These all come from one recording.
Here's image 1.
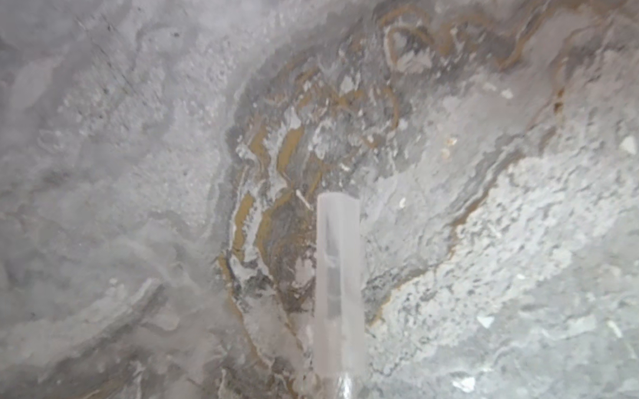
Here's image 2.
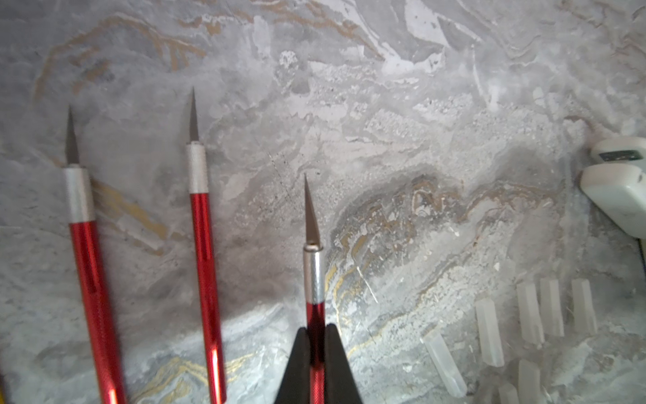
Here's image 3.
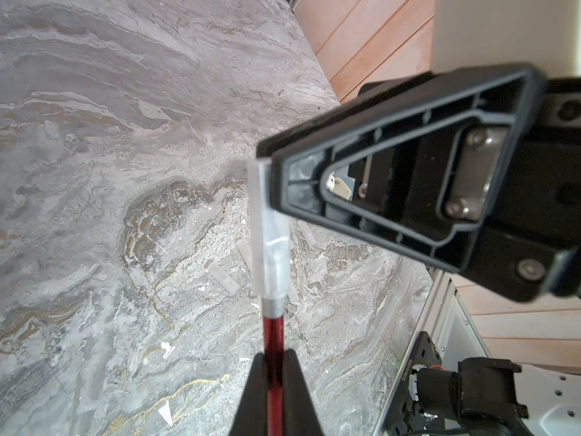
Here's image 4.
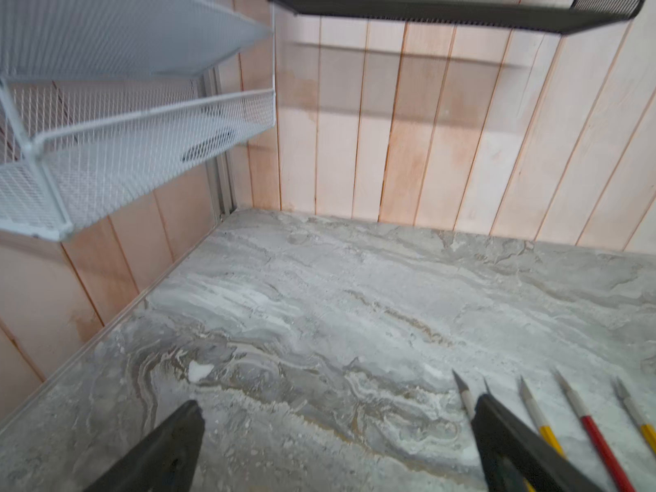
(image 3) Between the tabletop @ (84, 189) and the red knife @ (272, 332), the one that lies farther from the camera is the tabletop.
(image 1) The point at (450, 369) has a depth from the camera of 4 inches.
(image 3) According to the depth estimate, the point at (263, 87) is 16 inches from the camera.
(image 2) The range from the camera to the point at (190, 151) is 4 inches.
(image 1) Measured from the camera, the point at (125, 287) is 4 inches away.
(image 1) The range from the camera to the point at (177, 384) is 4 inches.
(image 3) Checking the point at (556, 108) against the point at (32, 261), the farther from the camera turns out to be the point at (32, 261).
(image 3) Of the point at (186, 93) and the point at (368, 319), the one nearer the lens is the point at (186, 93).
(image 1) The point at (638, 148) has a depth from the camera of 5 inches.
